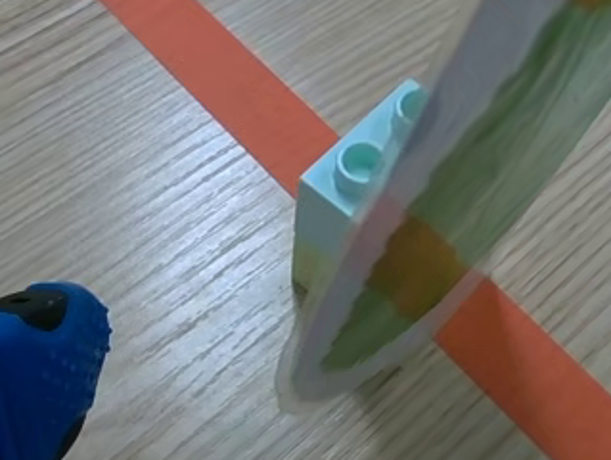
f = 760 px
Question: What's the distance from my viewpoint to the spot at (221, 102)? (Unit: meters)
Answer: about 0.187 meters

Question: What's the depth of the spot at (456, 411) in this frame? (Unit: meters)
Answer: about 0.149 meters

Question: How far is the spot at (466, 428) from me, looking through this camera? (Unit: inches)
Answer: about 5.8 inches

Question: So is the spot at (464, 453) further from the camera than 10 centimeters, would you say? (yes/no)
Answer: yes

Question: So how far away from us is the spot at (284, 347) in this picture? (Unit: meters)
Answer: about 0.153 meters

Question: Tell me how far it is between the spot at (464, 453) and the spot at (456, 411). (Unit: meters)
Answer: about 0.009 meters

